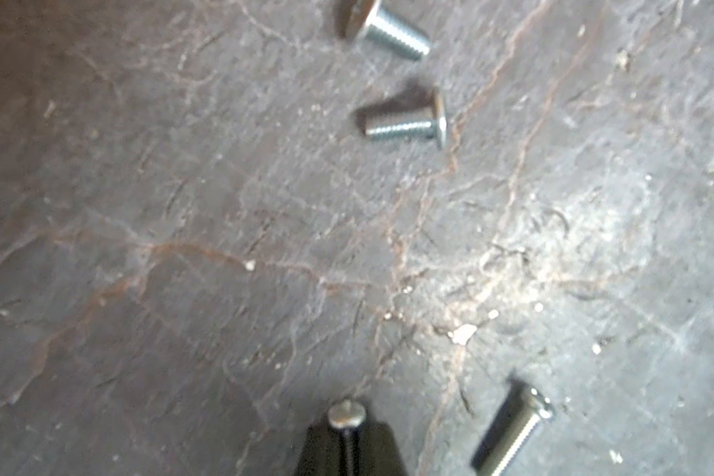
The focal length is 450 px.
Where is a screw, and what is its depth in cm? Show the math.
Pixel: (535, 408)
Edge pixels: (478, 474), (543, 395)
Span in the image = √((543 - 478)² + (474 - 395)²) = 102 px
Real span ≈ 2.3 cm
Depth = focal length × real span / span in the image = 450 × 2.3 / 102 = 10.1 cm
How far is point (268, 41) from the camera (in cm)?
8.7
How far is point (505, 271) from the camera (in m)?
0.096
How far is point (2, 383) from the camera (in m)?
0.088
